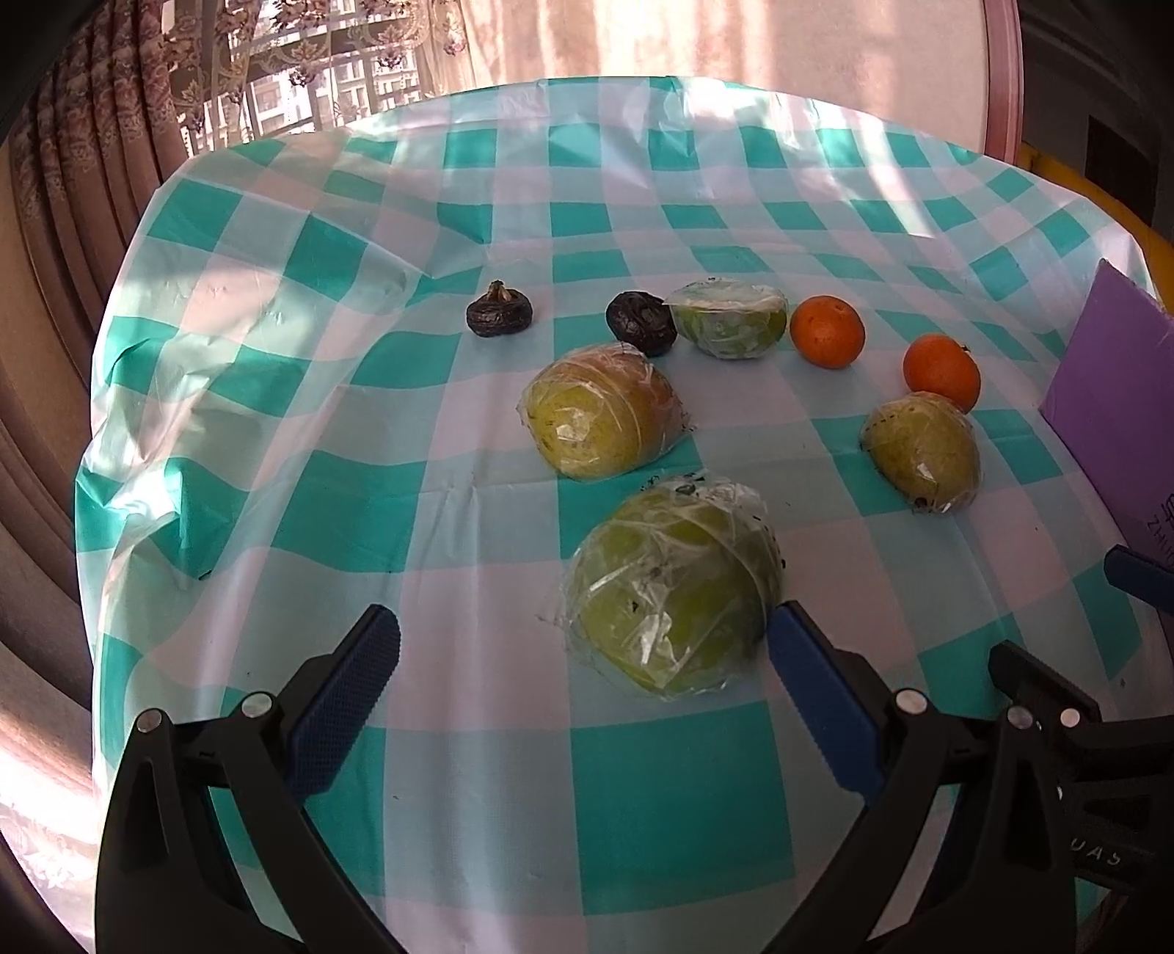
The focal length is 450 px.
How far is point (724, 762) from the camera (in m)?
0.102
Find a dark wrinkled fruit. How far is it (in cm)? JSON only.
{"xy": [637, 316], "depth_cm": 20.8}
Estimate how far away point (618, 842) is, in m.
0.089
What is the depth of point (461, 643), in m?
0.132
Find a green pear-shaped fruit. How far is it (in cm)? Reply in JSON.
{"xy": [674, 588], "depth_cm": 10.4}
